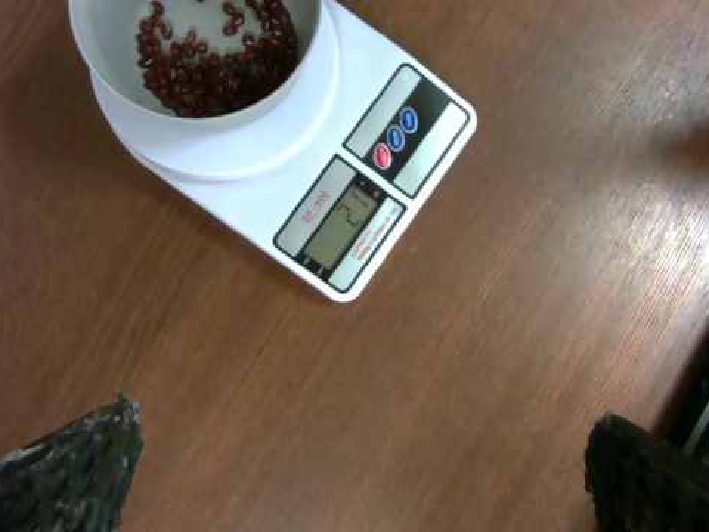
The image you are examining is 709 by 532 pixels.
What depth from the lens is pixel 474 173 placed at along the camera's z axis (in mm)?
321

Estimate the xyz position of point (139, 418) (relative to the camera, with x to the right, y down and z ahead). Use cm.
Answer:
(-13.5, 9.6, 30.4)

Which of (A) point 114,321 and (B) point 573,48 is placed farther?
(B) point 573,48

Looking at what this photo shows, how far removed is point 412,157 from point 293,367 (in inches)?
6.05

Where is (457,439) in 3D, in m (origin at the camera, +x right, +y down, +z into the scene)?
(0.067, 0.113, 0.310)

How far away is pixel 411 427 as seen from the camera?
1.015 feet

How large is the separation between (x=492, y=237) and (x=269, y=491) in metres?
0.219

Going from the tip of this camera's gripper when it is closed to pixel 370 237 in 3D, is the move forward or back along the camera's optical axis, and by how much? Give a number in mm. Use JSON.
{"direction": "forward", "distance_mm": 204}

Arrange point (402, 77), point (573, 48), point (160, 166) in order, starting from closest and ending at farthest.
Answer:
point (160, 166) < point (402, 77) < point (573, 48)

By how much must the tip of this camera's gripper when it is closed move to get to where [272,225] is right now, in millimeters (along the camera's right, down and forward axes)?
(-51, -58, 196)

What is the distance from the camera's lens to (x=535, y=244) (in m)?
0.319

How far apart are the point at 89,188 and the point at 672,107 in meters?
0.400

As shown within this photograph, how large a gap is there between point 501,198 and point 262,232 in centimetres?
15.9

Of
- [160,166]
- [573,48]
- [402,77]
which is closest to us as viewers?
[160,166]

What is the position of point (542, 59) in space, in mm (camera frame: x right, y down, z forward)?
(131, -143, 327)

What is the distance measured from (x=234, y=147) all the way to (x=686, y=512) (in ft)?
0.845

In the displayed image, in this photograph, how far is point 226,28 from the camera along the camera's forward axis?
0.902 feet

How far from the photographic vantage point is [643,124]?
1.072 feet

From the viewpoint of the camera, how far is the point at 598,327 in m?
0.317

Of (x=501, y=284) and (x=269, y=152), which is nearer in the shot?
(x=269, y=152)

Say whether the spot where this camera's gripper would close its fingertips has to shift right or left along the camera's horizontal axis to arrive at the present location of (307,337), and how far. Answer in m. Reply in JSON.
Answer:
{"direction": "left", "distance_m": 0.032}

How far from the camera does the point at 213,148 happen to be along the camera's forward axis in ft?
0.892

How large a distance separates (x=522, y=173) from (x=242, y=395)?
0.772ft

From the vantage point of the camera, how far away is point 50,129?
0.314m

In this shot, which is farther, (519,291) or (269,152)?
(519,291)

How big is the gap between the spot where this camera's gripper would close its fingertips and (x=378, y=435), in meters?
0.227

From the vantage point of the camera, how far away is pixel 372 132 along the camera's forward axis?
11.76 inches
